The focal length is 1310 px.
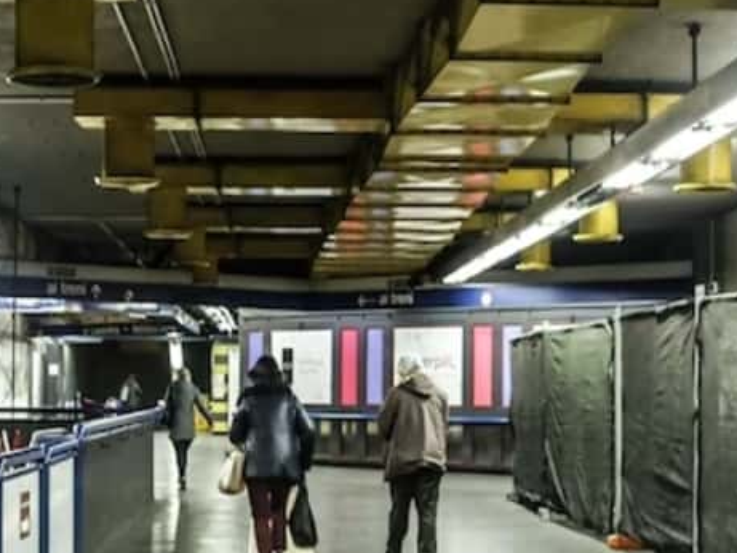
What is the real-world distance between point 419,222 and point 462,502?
342 cm

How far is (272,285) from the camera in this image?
24306mm

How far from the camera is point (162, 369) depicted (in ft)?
182

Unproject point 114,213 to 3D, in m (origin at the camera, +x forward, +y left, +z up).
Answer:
(19.45, 3.80, 0.93)

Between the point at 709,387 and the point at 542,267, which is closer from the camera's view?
the point at 709,387

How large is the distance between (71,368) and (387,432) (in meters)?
37.3

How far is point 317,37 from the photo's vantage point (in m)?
9.68

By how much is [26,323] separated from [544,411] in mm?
19708

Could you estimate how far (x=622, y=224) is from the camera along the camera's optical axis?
20.9 metres

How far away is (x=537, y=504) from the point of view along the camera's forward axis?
47.7 ft

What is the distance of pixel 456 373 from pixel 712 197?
5.28 meters

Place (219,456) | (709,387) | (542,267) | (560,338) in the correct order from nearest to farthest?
(709,387), (560,338), (542,267), (219,456)

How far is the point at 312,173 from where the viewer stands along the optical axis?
47.5ft

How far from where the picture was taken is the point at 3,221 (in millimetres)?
19615

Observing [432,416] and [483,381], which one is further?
[483,381]

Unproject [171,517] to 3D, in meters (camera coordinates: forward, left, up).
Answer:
(13.77, 2.10, -2.57)

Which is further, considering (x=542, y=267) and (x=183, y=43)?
(x=542, y=267)

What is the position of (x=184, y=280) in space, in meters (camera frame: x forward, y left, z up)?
(22.96, 3.25, -0.08)

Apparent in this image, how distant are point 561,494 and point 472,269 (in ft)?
22.0

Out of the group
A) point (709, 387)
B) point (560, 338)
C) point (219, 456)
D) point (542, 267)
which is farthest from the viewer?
point (219, 456)

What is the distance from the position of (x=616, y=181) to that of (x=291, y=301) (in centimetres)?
1376

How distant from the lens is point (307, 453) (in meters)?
9.13

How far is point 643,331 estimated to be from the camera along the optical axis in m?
10.8
